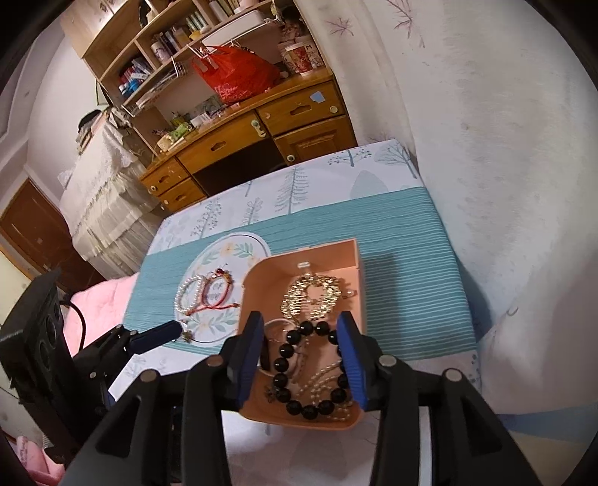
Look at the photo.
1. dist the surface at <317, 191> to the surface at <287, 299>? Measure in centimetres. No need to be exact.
20cm
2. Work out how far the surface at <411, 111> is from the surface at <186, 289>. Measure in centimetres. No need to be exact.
44cm
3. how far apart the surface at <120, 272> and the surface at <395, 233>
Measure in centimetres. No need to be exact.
227cm
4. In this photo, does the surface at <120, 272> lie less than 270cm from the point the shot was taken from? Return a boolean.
true
